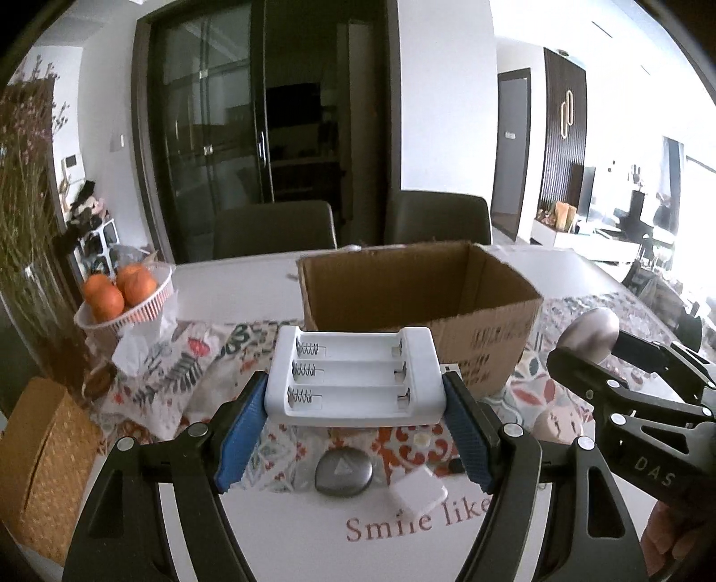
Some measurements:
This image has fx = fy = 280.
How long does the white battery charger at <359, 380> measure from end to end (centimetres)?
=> about 7.2 centimetres
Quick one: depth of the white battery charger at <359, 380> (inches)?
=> about 4.6 inches
